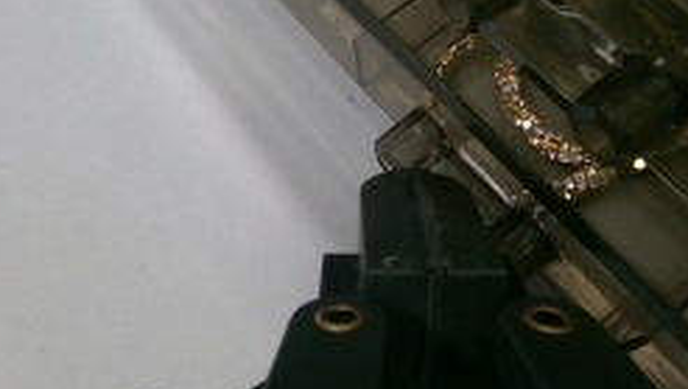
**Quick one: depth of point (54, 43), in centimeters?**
15.2

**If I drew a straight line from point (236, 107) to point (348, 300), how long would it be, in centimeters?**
7.9

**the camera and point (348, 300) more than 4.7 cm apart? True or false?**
True.

